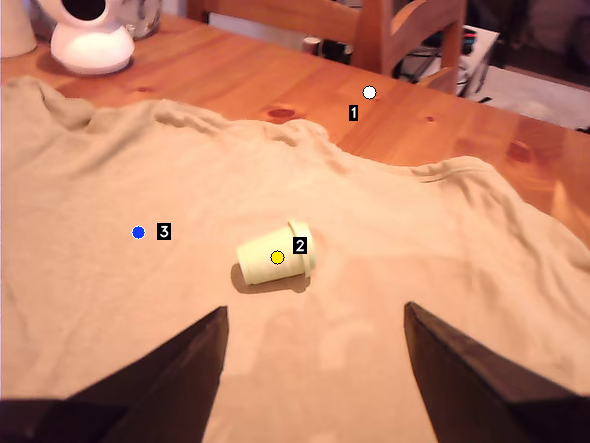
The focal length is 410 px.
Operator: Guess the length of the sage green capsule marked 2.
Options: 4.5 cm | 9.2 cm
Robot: 4.5 cm
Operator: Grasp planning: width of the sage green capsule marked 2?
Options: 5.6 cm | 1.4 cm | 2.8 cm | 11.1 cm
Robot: 2.8 cm
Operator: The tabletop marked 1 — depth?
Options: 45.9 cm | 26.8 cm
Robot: 45.9 cm
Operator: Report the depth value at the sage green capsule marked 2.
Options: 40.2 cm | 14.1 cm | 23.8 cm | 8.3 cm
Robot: 23.8 cm
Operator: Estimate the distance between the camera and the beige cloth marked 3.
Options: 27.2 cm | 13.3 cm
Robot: 27.2 cm
